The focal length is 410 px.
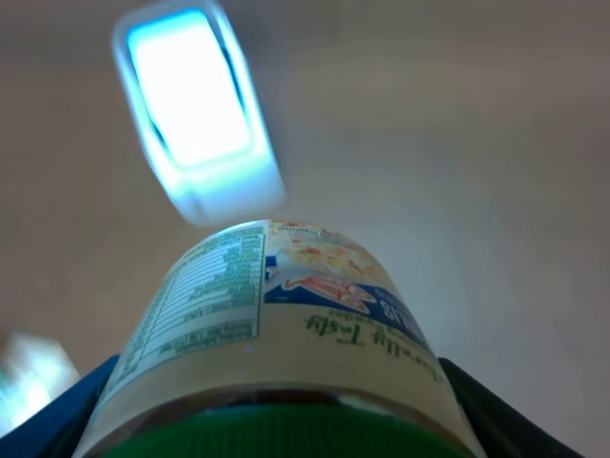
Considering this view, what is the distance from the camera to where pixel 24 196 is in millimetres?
388

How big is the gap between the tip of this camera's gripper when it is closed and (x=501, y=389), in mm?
260

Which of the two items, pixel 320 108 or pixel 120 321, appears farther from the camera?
pixel 320 108

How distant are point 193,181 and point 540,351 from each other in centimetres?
28.3

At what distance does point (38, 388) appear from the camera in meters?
0.322

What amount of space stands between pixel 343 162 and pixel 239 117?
10.4 centimetres

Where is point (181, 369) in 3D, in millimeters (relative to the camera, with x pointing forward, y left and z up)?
(61, 19, -21)

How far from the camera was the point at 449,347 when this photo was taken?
308mm

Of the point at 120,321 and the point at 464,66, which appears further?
the point at 464,66

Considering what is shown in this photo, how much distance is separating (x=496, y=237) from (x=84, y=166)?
37.8cm

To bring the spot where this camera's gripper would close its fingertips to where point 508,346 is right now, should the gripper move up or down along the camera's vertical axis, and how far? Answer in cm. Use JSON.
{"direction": "down", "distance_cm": 5.1}

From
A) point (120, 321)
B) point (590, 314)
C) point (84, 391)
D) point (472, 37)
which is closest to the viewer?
point (84, 391)

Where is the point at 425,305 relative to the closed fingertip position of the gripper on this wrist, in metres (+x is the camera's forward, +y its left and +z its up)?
(0.225, -0.095, -0.025)

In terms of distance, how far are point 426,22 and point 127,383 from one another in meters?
0.395

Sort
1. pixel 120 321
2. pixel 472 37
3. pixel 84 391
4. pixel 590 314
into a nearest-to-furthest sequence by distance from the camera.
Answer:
1. pixel 84 391
2. pixel 590 314
3. pixel 120 321
4. pixel 472 37

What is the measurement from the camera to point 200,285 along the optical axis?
81 millimetres

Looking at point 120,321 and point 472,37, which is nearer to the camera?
point 120,321

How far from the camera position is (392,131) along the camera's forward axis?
37.0 centimetres

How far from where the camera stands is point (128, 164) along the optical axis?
0.387 meters

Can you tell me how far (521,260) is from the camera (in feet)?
1.061

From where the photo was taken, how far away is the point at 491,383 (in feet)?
0.978

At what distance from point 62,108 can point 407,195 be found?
1.175 ft

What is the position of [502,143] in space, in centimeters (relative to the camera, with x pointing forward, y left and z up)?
(35.5, -16.8, 7.3)

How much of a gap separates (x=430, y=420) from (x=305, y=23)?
38.0 cm

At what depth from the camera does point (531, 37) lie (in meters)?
0.370

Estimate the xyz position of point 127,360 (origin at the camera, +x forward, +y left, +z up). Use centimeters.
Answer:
(7.2, 3.2, -2.3)

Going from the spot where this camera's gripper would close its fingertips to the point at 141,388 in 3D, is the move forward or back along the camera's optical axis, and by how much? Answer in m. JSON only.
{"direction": "back", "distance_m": 0.033}
